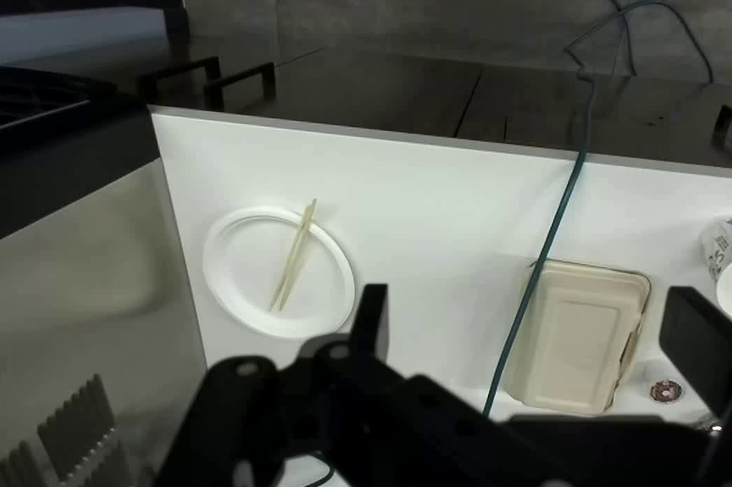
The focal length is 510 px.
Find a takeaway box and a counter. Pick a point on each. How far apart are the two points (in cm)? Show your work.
Takeaway box: at (577, 333), depth ≈ 62.3 cm
Counter: at (424, 209), depth ≈ 65.7 cm
Offset in the image plane ≈ 24.3 cm
Depth offset = 65.7 - 62.3 = 3.4 cm
Straight-line distance = sqrt(offset in the image plane^2 + depth offset^2) = sqrt(24.3^2 + 3.4^2) = 24.5 cm
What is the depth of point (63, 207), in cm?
53.8
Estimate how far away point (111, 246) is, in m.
0.615
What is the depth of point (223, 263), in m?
0.742
